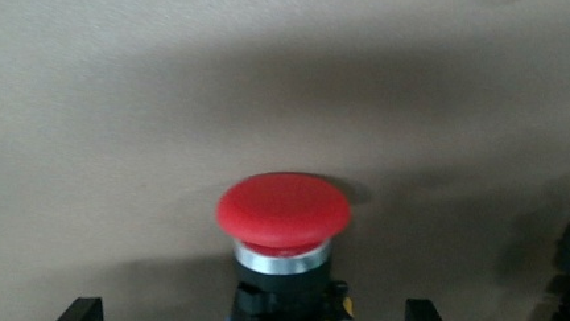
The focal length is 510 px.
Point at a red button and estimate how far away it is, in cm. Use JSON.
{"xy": [281, 213], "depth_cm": 15.1}
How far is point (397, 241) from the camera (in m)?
0.175
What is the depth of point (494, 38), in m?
0.160
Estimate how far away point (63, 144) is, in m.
0.168
